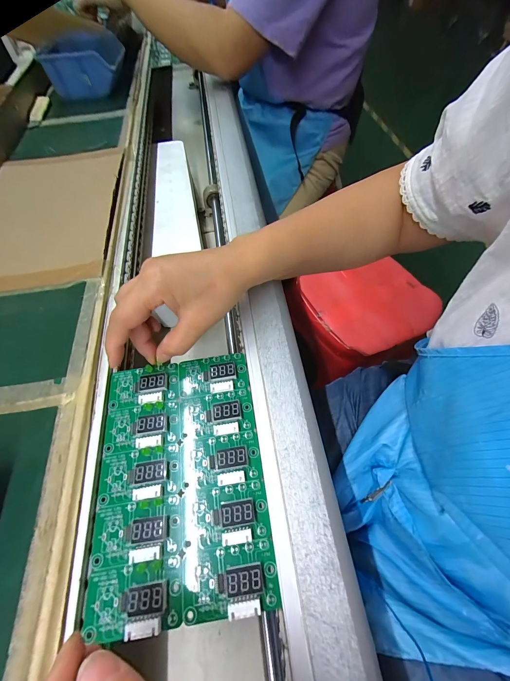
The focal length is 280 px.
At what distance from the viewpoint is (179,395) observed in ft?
0.81

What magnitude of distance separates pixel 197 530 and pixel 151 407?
101 mm

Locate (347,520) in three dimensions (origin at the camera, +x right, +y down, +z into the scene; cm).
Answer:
(11.7, 22.9, 35.3)

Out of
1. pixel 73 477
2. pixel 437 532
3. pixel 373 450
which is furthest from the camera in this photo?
pixel 373 450

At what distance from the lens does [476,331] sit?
212mm

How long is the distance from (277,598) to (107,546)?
12.0cm

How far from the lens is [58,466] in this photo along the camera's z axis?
0.679 ft

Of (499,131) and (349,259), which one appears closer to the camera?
(499,131)

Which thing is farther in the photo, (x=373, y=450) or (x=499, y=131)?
(x=373, y=450)

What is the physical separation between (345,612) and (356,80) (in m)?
0.91

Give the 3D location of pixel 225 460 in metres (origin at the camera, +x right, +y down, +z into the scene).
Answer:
(-0.023, 0.091, 0.212)

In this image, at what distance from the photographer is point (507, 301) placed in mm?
194

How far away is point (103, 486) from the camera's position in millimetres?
213

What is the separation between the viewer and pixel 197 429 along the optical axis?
231mm

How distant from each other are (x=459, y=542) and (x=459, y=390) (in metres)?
0.15

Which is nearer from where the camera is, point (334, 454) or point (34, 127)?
point (334, 454)

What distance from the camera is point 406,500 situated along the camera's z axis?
293 millimetres

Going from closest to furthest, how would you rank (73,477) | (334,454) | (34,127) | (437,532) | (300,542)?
(300,542), (73,477), (437,532), (334,454), (34,127)

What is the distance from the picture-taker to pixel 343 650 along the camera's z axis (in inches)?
6.15

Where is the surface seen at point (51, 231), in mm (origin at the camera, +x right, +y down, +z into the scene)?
(-353, -188, 482)

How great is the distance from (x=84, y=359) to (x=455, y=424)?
12.49 inches

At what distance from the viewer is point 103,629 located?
0.17 m
